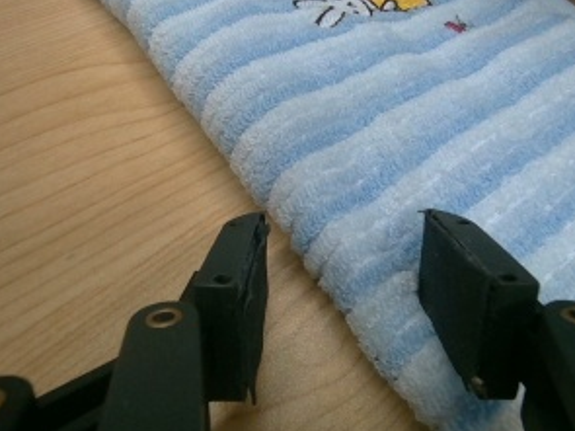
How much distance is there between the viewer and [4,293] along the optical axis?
11.1 centimetres

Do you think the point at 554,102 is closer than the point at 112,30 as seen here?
Yes

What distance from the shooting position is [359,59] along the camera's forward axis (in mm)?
141

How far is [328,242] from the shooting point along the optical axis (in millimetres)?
110

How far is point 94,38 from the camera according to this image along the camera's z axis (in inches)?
6.56

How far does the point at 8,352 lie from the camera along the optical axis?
0.103m

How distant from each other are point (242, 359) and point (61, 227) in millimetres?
79

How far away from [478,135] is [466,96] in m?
0.017

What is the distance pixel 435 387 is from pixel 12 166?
134mm

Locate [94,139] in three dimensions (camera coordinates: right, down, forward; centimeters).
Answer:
(-6.3, -2.5, 13.9)

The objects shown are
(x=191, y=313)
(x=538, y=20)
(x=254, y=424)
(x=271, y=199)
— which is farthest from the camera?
(x=538, y=20)

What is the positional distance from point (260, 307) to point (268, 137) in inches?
2.13

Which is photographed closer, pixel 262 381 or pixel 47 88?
pixel 262 381

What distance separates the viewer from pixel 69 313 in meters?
0.108

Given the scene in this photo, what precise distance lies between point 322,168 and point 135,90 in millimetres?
78

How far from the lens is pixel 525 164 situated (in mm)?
126

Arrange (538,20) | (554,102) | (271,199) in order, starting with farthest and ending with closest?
(538,20) > (554,102) > (271,199)

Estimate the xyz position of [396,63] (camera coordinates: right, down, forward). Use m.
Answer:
(0.037, -0.052, 0.143)

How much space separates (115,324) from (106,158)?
55 millimetres

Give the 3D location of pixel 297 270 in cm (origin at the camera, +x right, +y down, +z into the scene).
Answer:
(0.3, 1.5, 11.6)

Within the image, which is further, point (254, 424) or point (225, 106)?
point (225, 106)

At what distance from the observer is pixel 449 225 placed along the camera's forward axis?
85mm

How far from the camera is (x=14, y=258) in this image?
11.6cm
